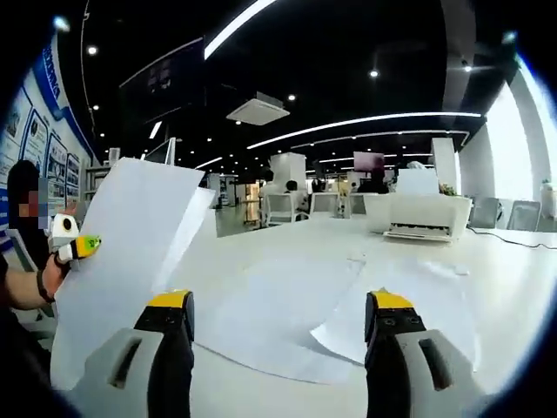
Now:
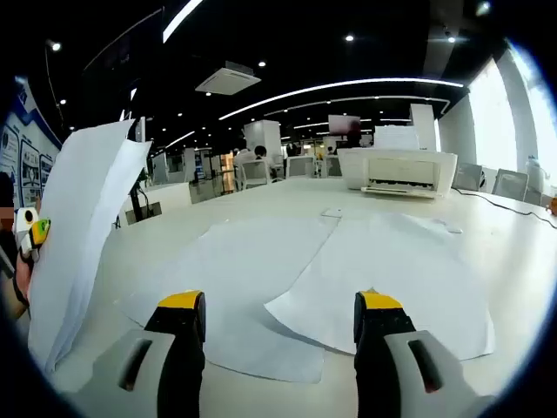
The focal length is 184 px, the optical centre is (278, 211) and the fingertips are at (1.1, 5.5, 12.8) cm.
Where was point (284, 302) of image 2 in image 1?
[322, 330]
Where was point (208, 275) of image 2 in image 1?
[253, 305]
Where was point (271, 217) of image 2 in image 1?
[303, 258]
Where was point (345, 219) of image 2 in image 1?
[369, 264]
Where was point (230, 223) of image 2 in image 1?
[266, 261]
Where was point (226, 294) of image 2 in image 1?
[272, 322]
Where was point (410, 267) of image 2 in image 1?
[420, 307]
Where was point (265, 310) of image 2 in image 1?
[309, 335]
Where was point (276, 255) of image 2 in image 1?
[311, 294]
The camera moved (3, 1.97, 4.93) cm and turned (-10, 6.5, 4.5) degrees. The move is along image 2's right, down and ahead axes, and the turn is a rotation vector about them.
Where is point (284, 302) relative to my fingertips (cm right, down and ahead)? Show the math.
In image 1: (322, 330)
Lens distortion: too large to triangulate
Depth ≈ 14.3 cm
Right of the camera ≈ 0.4 cm
Down from the camera ≈ 7.7 cm
From the fingertips = (right, down, depth) − fingertips = (0.4, 7.7, 14.3) − (1.1, 5.5, 12.8) = (-0.7, 2.2, 1.5) cm
Between the fingers? no
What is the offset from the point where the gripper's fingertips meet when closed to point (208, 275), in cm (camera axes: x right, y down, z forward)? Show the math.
In image 1: (253, 305)
Lens distortion: too large to triangulate
Depth ≈ 18.7 cm
Right of the camera ≈ -7.9 cm
Down from the camera ≈ 7.2 cm
From the fingertips = (right, down, depth) − fingertips = (-7.9, 7.2, 18.7) − (1.1, 5.5, 12.8) = (-9.0, 1.7, 5.9) cm
Between the fingers? no
